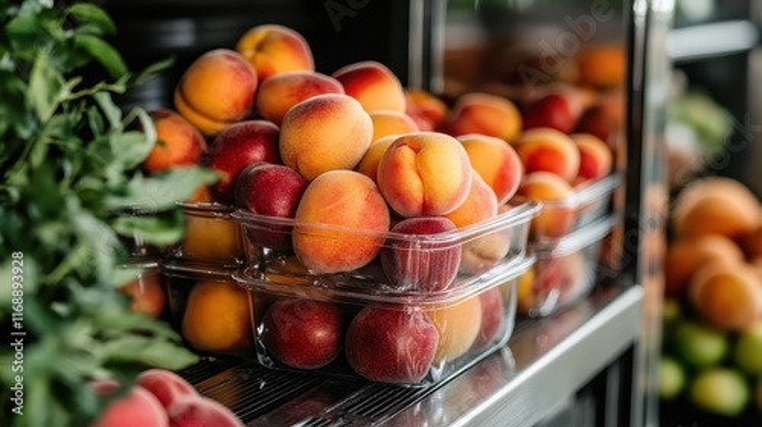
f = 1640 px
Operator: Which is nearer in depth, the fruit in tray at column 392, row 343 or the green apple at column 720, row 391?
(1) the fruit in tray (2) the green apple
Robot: (1) the fruit in tray
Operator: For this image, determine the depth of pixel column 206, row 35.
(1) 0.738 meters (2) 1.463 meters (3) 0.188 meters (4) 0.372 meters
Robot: (2) 1.463 meters
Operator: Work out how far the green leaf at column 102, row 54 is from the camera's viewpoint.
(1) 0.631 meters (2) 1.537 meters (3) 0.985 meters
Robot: (3) 0.985 meters
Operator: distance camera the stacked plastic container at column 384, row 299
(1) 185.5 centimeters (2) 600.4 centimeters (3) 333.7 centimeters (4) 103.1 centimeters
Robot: (4) 103.1 centimeters
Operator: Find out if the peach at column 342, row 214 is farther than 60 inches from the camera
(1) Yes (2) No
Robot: (2) No
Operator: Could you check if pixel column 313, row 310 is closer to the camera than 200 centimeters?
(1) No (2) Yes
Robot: (2) Yes
